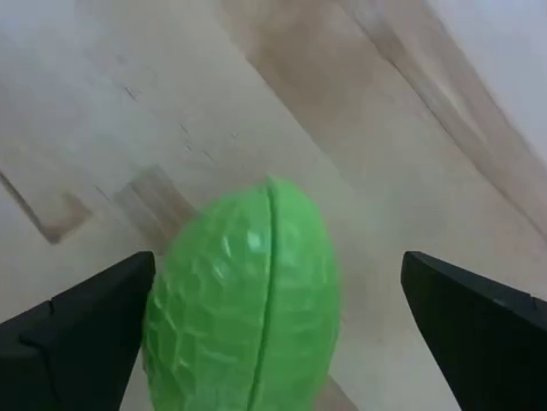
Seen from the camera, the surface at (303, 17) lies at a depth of 4.8 in.
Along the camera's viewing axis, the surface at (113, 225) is 4.7 in out.
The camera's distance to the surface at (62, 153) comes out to 4.6 in.
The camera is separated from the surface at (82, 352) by 2.6 in.
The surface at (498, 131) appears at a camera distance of 5.0 in.
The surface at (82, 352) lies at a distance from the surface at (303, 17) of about 4.5 in.
